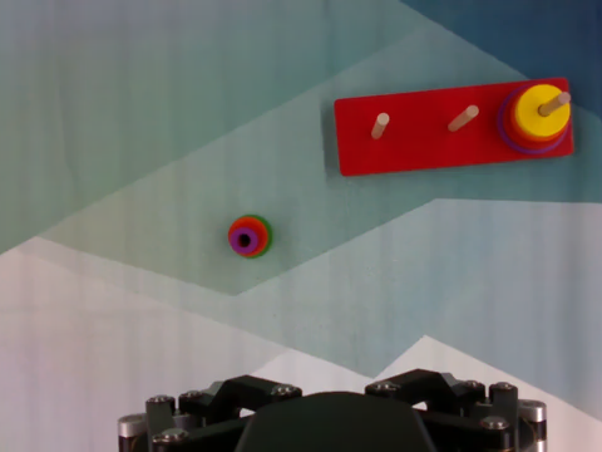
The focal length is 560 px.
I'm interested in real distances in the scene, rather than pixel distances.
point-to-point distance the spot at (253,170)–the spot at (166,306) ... 5.1 in
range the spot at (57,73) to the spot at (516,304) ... 15.9 in
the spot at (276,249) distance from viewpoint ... 17.7 in
